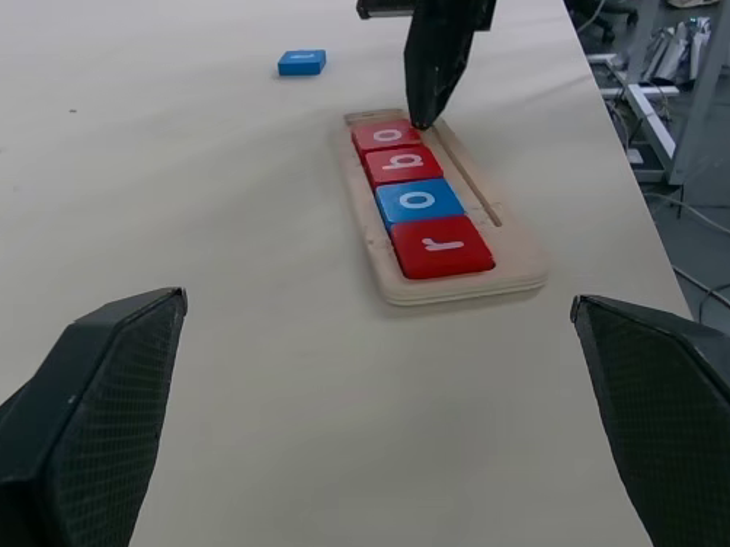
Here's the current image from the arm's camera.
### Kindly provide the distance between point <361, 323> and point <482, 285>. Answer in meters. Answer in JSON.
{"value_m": 0.050}

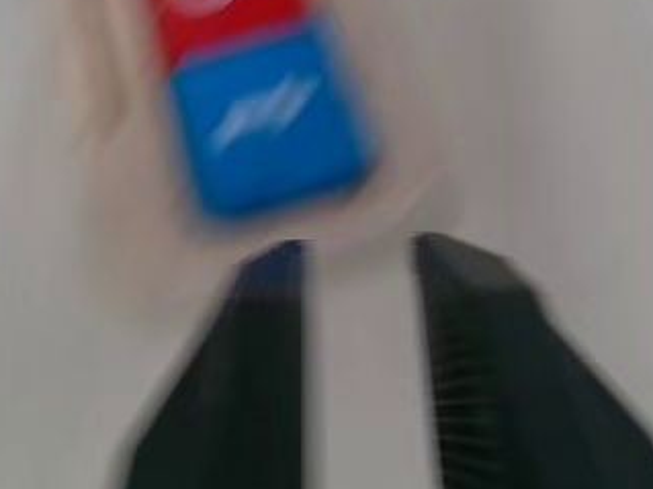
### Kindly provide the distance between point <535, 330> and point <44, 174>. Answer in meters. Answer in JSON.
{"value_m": 0.111}

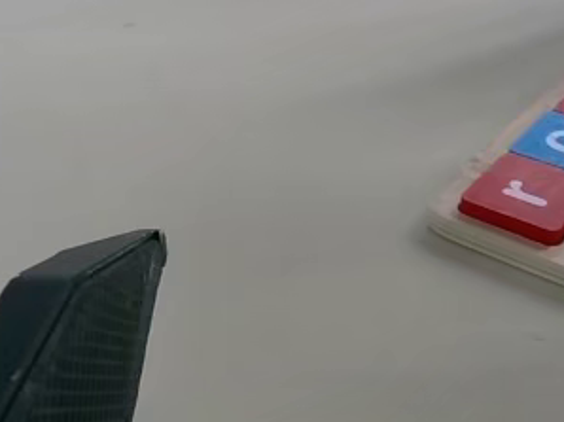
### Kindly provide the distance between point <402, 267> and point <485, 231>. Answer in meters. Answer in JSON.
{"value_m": 0.024}

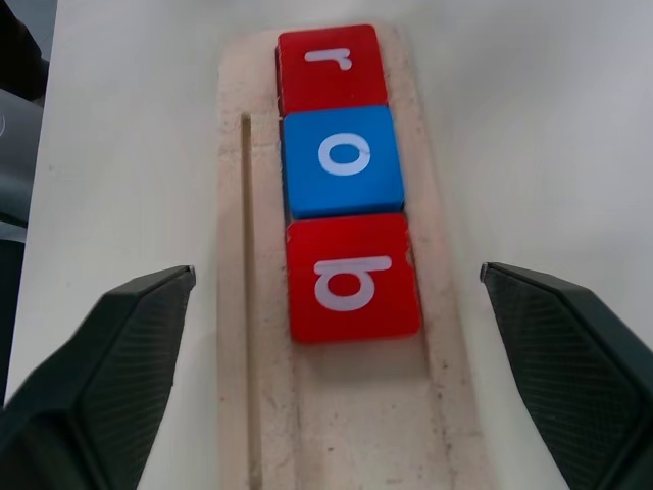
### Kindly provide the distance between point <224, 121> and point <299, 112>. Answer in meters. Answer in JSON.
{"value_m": 0.026}

